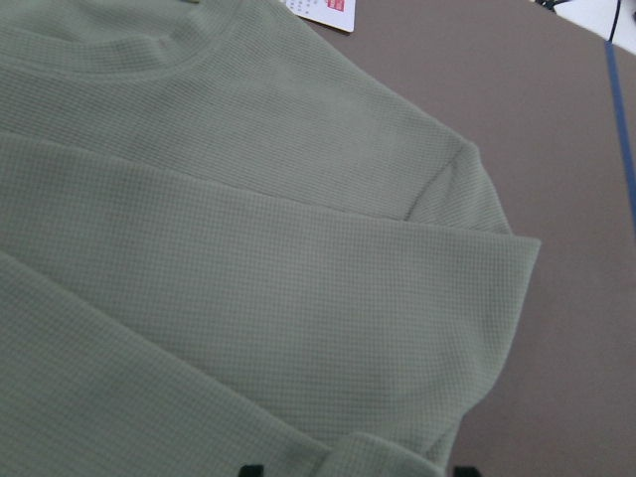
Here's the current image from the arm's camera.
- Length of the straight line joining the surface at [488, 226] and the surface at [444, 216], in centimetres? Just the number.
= 2.9
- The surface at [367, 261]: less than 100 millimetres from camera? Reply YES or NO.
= NO.
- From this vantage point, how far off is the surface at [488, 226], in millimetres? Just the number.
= 250
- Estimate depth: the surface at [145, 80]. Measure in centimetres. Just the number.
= 21.5
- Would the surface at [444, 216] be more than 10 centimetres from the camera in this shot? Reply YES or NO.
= YES.
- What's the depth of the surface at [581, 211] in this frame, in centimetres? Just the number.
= 29.0
